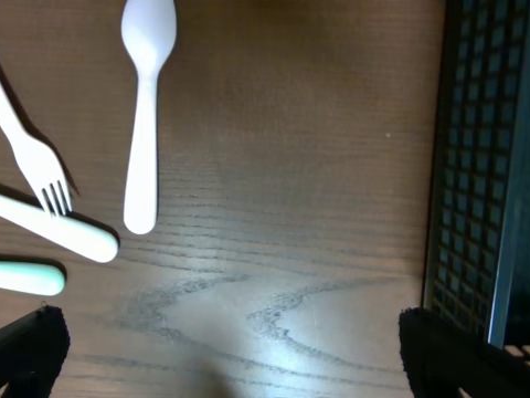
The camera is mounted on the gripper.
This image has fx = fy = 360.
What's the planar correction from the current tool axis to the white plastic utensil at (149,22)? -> The move is 0.048 m left and 0.073 m up.
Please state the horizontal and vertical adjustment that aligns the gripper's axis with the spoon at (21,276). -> To center the spoon at (21,276) on the tool axis, the gripper moves 0.145 m left and 0.087 m down.
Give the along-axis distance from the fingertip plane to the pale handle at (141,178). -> Roughly 0.150 m.
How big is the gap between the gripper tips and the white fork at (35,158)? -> About 0.197 m from the white fork at (35,158).
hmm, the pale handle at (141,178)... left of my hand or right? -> I'd say left.
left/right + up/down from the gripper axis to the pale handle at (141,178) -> To line the gripper up with the pale handle at (141,178) in its own frame, it should move 0.058 m left and 0.021 m down.
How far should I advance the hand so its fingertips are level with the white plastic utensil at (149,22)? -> Looks like 0.171 m.
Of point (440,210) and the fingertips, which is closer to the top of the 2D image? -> Point (440,210) is nearer the top of the 2D image than the fingertips.
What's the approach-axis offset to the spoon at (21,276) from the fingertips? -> Something like 0.130 m.
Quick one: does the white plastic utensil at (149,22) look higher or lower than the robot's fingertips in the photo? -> In the photo, the white plastic utensil at (149,22) appears higher than the robot's fingertips.
